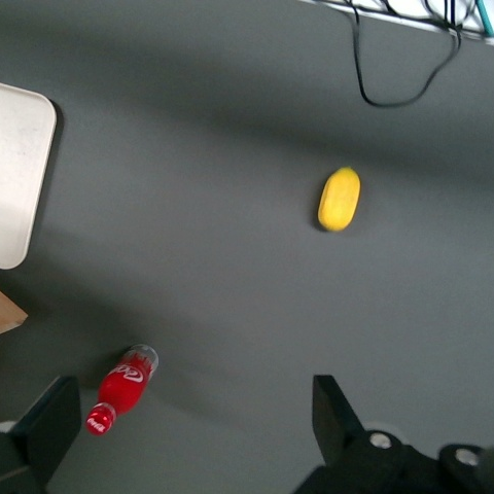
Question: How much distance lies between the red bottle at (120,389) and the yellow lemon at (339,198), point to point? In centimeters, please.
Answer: 37.8 cm

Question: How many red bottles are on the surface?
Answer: There is one red bottle.

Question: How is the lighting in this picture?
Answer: Somewhat dim, with soft shadows.

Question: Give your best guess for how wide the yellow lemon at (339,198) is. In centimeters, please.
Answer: 5.0 cm

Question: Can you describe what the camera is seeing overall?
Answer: A plain grey surface is seen from above, with a few scattered items on it. There is a yellow oblong object, a red bottle with white lettering, part of a pale tray and a corner of something light brown. Dark gripper parts show along the bottom, and dark cables hang in at the top right.

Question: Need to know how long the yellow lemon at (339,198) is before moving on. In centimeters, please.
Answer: 9.1 cm

